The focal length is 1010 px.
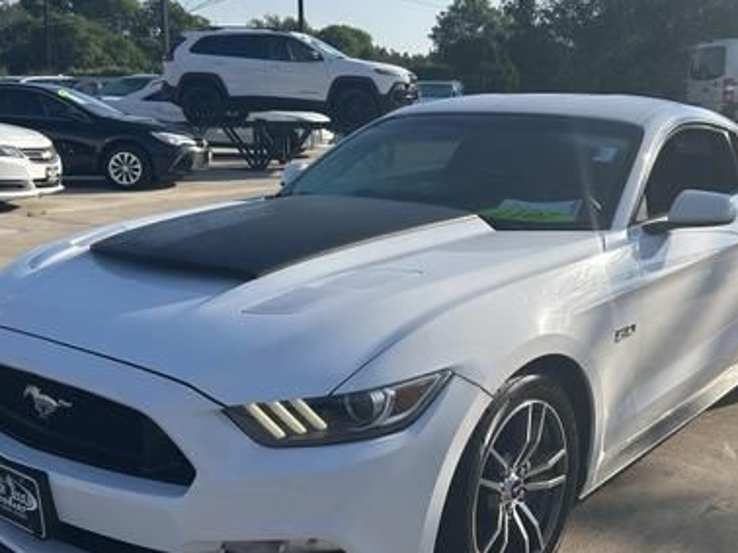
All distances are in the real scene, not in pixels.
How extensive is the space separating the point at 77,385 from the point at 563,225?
5.88 ft

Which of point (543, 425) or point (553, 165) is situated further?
point (553, 165)

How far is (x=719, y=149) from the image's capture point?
468cm

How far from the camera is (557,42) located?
43271 millimetres

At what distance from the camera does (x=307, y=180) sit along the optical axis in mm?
4456

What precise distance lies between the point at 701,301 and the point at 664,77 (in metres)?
37.8

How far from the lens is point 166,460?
98.9 inches

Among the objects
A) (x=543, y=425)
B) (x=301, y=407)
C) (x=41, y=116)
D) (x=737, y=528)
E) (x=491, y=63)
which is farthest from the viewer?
(x=491, y=63)

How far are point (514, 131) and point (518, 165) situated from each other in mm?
207

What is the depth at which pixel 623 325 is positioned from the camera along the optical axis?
329 cm

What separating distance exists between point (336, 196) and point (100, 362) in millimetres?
1728

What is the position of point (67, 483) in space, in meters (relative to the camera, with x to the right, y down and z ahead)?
(-0.76, 0.52, 2.56)

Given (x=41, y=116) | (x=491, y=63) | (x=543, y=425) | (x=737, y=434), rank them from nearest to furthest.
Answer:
(x=543, y=425) < (x=737, y=434) < (x=41, y=116) < (x=491, y=63)

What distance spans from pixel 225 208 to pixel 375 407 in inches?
70.8

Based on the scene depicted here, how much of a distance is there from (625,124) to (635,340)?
3.42ft

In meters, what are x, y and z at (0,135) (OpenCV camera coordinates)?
(-4.05, -1.55, 11.32)

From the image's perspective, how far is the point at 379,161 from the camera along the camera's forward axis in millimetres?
4342

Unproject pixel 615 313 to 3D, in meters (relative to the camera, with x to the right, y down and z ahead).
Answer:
(0.80, 0.12, 3.26)

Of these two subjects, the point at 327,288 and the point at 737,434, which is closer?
the point at 327,288

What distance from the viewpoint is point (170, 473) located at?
2.49m

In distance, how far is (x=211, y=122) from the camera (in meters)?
17.4

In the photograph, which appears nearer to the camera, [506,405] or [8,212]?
[506,405]

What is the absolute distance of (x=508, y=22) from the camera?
46855 millimetres
